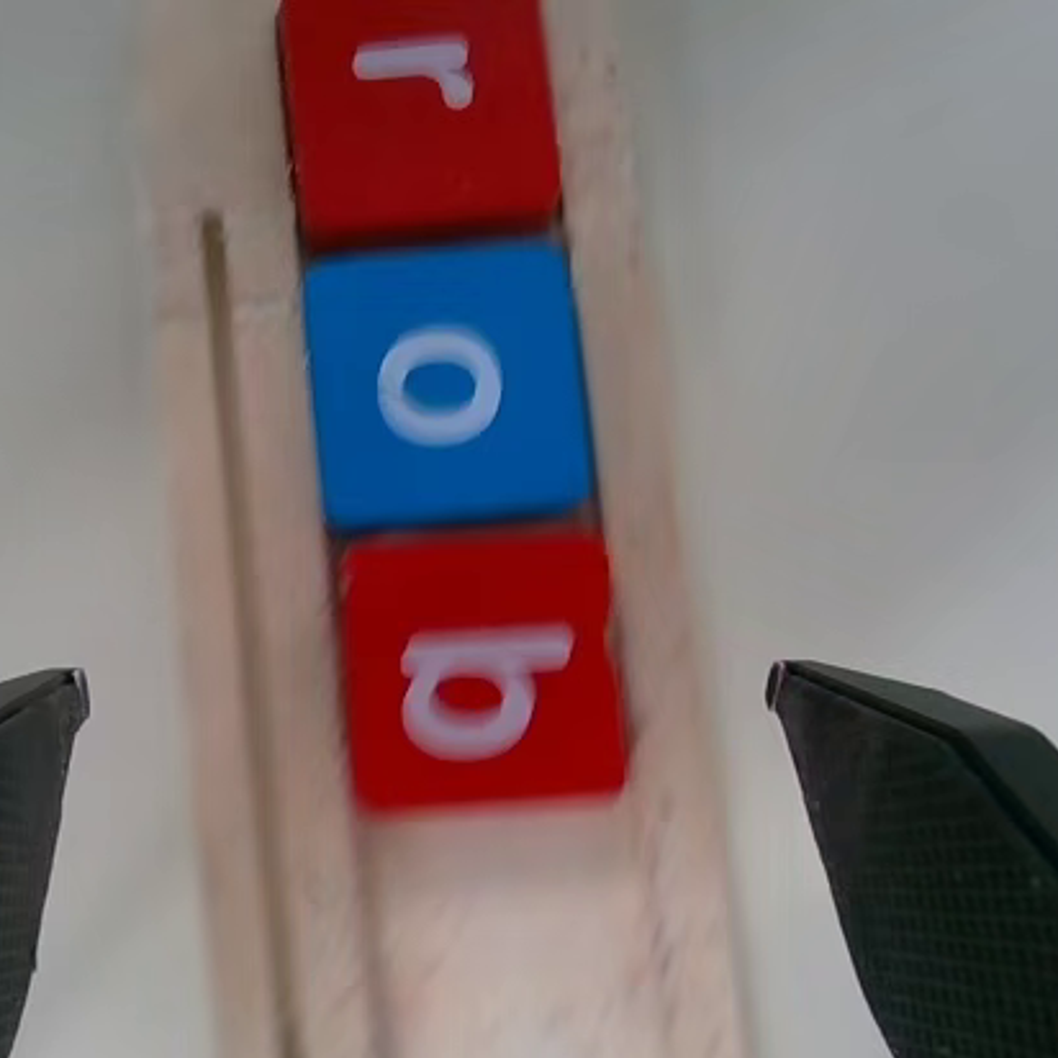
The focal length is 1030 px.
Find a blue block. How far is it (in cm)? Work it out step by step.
Location: (440, 347)
Edge pixels: (434, 250), (461, 523)
Apparent span = sqrt((461 - 434)^2 + (523 - 250)^2) = 274 px
Real span: about 3.3 cm
Depth = focal length * real span / apparent span = 1030 * 3.3 / 274 = 12.4 cm
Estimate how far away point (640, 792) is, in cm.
12.6
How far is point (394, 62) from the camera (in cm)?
12.4
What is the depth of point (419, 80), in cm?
12.4
